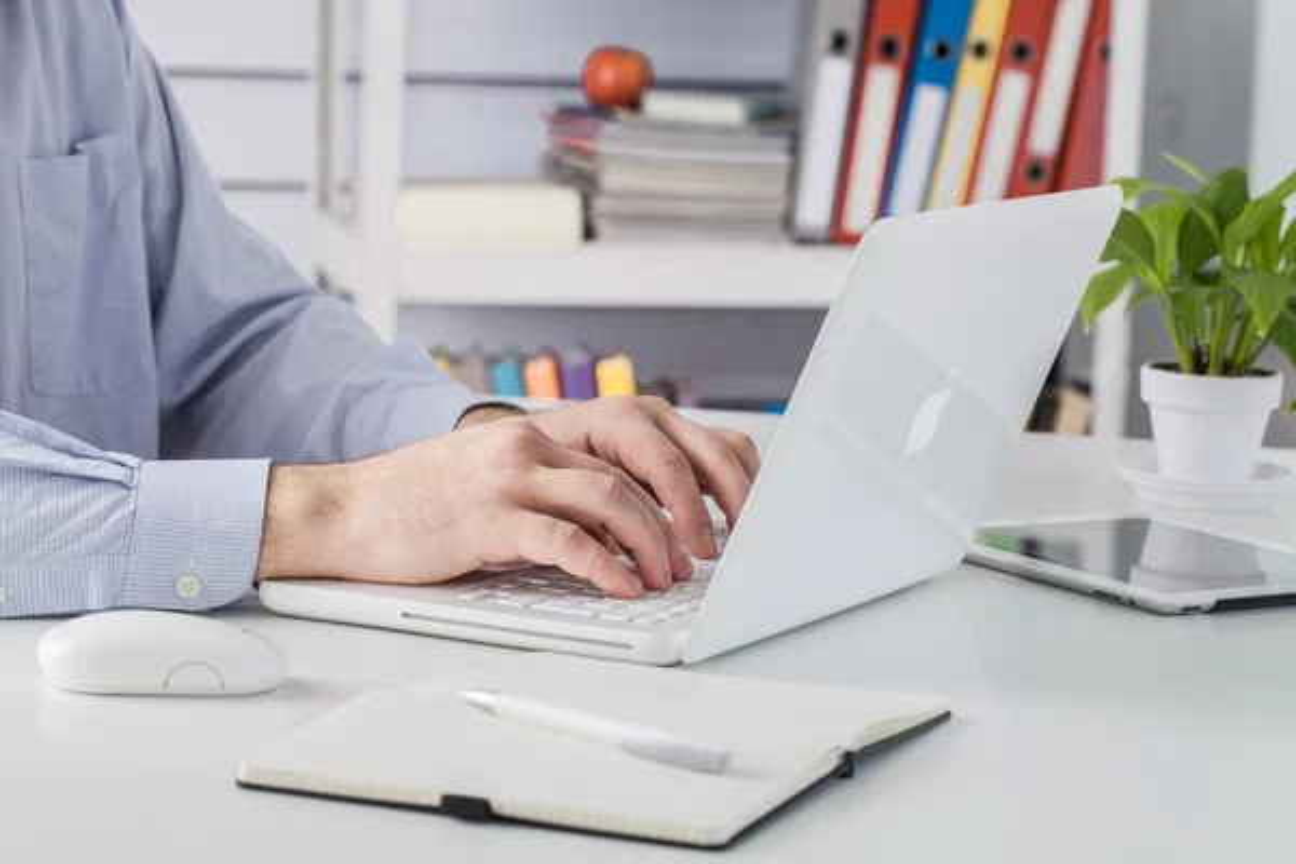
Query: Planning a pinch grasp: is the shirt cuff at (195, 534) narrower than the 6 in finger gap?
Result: yes
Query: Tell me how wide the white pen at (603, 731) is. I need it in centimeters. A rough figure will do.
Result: approx. 1 cm
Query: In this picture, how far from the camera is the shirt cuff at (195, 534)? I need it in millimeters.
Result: approx. 1614 mm
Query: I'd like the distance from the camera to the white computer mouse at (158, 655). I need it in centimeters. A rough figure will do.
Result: approx. 142 cm
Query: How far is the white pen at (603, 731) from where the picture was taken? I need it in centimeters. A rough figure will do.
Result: approx. 132 cm
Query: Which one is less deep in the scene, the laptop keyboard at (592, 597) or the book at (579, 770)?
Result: the book
